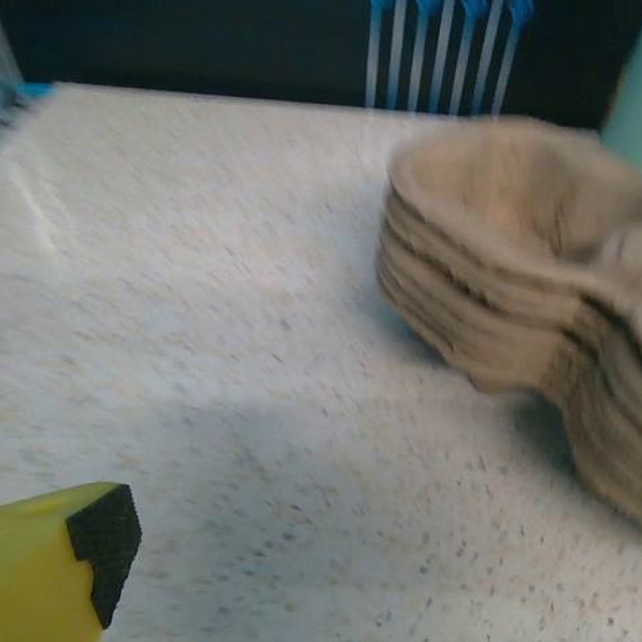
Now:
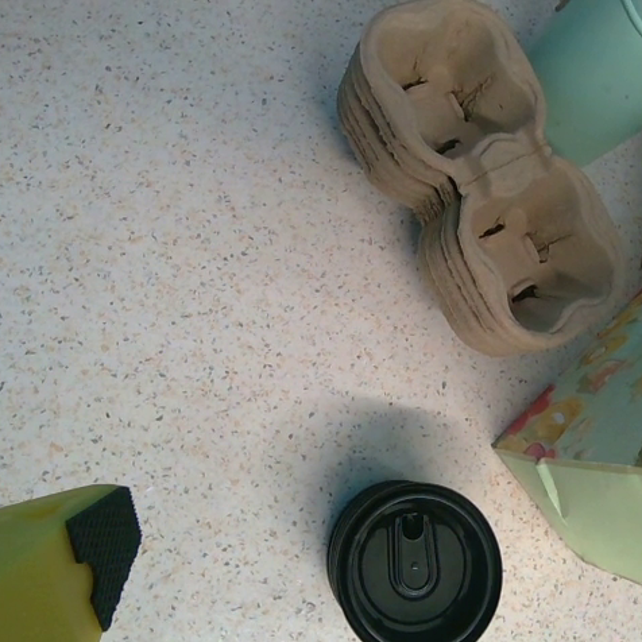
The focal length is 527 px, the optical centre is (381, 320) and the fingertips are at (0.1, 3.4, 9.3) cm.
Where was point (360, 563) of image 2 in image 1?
out of view
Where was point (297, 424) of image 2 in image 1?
out of view
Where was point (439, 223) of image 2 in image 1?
[597, 377]
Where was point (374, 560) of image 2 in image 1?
out of view
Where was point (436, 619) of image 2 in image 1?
out of view
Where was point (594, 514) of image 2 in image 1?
out of view
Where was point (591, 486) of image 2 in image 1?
out of view
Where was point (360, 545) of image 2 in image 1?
out of view
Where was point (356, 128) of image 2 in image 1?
[415, 293]
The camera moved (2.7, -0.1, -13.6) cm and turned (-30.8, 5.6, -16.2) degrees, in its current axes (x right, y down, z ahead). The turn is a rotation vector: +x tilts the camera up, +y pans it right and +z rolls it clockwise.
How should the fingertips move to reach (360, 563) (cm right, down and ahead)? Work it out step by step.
Match in image 1: out of view, so can't triangulate
Depth ≈ 28.2 cm
Right of the camera = (x − centre x) × depth ÷ focal length = (360 − 381) × 28.2 ÷ 527 = -1.1 cm
Down from the camera = (y − centre y) × depth ÷ focal length = (563 − 320) × 28.2 ÷ 527 = 13.0 cm
Offset = (right, down, depth) − fingertips = (-1.1, 13.0, 28.2) − (0.1, 3.4, 9.3) = (-1.2, 9.6, 18.9) cm
Would closing now pinch that exact spot? no
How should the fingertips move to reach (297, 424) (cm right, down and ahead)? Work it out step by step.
Match in image 1: out of view, so can't triangulate
Depth ≈ 33.7 cm
Right of the camera = (x − centre x) × depth ÷ focal length = (297 − 381) × 33.7 ÷ 527 = -5.4 cm
Down from the camera = (y − centre y) × depth ÷ focal length = (424 − 320) × 33.7 ÷ 527 = 6.7 cm
Offset = (right, down, depth) − fingertips = (-5.4, 6.7, 33.7) − (0.1, 3.4, 9.3) = (-5.5, 3.3, 24.4) cm
Would closing now pinch that exact spot? no
